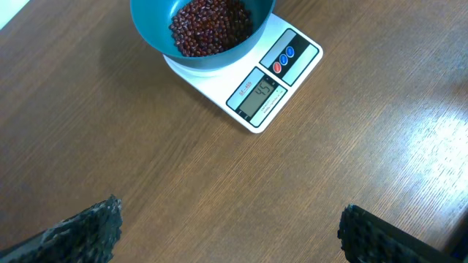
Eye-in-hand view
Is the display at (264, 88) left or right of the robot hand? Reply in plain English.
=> Looks like right.
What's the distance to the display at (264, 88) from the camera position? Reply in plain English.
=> Roughly 32.1 cm.
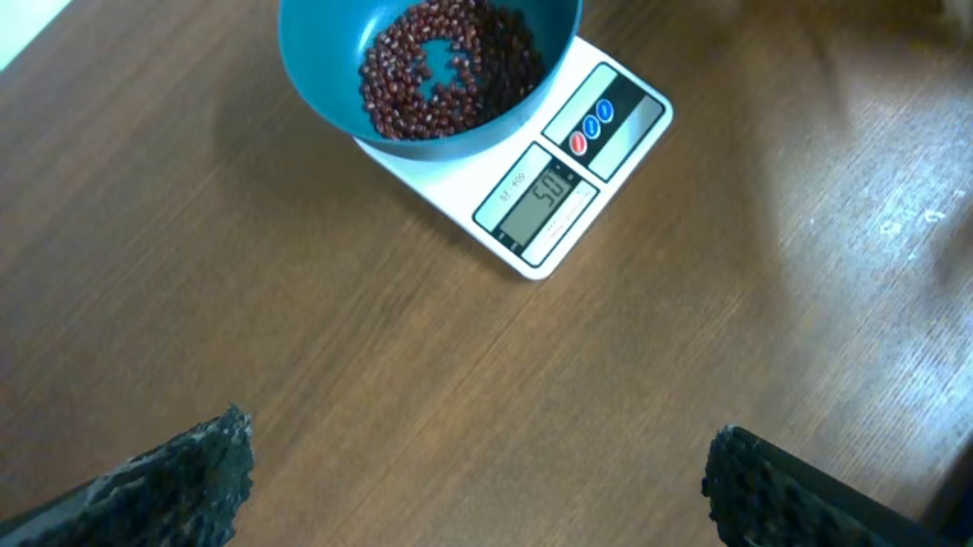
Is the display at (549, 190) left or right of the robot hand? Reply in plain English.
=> Looks like right.
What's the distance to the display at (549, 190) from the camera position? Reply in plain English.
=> Roughly 32.3 cm.
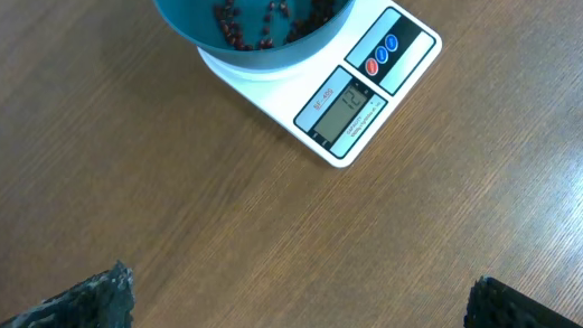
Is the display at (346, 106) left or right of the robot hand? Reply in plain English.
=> Looks like right.
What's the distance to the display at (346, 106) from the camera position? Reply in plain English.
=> Roughly 32.1 cm.
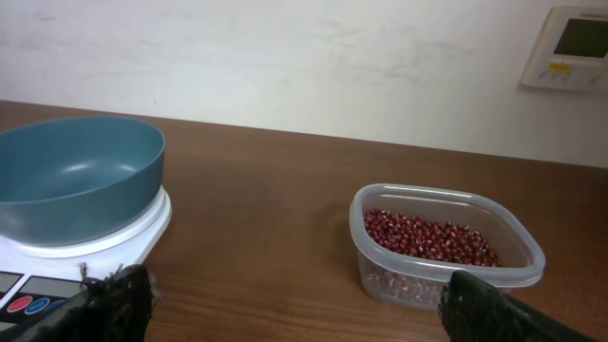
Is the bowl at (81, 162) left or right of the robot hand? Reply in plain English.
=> Looks like left.
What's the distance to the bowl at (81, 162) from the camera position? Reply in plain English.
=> Roughly 35.5 cm.
